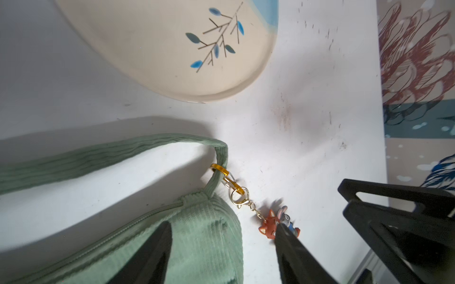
If the strap near <103, 157> and the fox-and-rabbit charm near <269, 224> were packed in a box in reverse order from how the photo shows them, which side would the fox-and-rabbit charm near <269, 224> be on, left or right?
a) left
b) right
a
Is a rightward sweep from the image centre the one that risks meeting the strap near <103, 157>?
a) yes
b) no
b
Shifting the gripper to the camera's right: is that moving closer to the fox-and-rabbit charm near <269, 224>?
a) yes
b) no
a
